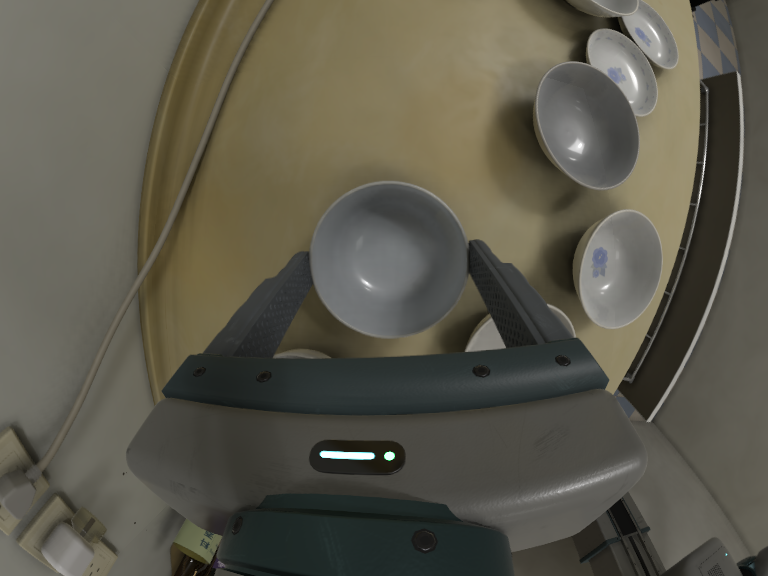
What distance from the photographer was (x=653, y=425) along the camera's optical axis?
1342 millimetres

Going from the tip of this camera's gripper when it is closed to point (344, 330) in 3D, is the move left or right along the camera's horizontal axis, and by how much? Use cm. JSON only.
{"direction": "left", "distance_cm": 4.3}

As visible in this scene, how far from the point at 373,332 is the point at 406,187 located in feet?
0.35

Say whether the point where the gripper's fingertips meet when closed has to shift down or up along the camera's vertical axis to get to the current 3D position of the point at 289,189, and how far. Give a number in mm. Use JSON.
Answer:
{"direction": "up", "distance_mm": 72}

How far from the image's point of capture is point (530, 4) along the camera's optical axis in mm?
176

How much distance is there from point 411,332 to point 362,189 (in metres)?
0.11

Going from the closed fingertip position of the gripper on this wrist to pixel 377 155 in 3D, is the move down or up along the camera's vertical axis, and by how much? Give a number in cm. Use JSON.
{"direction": "up", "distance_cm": 9.7}

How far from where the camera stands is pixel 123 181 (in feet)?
0.63

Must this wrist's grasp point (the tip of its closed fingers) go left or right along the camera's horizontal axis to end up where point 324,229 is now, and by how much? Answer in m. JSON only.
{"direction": "left", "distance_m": 0.046}

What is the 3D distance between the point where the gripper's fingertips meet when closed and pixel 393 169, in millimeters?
92

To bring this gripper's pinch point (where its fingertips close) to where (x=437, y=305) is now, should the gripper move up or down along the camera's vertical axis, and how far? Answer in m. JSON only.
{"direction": "down", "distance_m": 0.033}

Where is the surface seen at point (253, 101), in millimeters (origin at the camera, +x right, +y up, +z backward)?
(-127, 182, -228)

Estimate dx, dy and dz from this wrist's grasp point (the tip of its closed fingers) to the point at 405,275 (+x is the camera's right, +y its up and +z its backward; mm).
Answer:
(15, -9, -43)

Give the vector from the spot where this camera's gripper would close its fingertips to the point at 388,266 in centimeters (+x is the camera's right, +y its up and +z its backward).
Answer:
(0.0, -0.1, -4.3)

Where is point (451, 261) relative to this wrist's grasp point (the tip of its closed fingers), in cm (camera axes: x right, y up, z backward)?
(4.8, 0.1, -1.5)

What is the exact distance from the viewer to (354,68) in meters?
0.22

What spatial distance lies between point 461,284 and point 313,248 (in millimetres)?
107

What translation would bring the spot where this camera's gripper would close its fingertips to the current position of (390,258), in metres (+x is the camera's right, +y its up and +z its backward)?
(0.002, 0.005, -0.041)

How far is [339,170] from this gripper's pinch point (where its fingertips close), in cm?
10.3

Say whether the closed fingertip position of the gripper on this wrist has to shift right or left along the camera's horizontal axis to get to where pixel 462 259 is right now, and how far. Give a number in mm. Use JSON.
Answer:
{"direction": "right", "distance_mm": 52}
